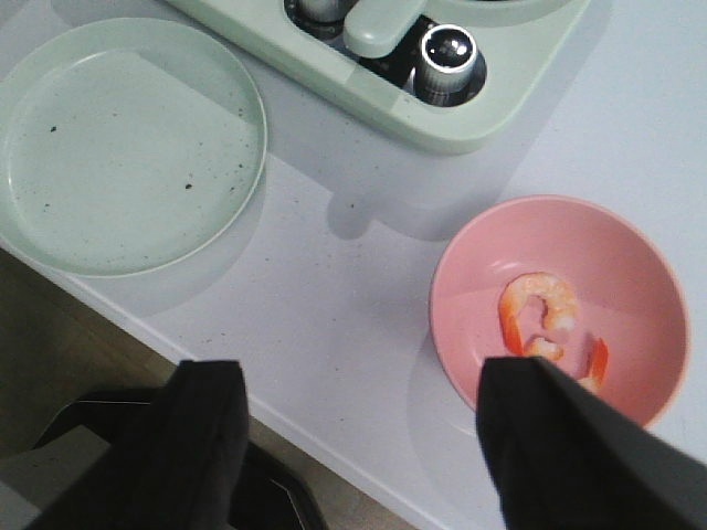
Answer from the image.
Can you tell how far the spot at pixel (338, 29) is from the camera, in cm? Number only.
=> 32.9
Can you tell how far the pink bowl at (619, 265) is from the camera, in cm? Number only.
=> 31.3
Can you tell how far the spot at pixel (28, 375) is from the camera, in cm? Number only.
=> 109.1
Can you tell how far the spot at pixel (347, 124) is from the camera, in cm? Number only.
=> 38.0
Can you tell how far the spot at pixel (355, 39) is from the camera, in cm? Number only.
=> 28.4
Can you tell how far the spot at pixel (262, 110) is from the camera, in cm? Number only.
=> 35.6
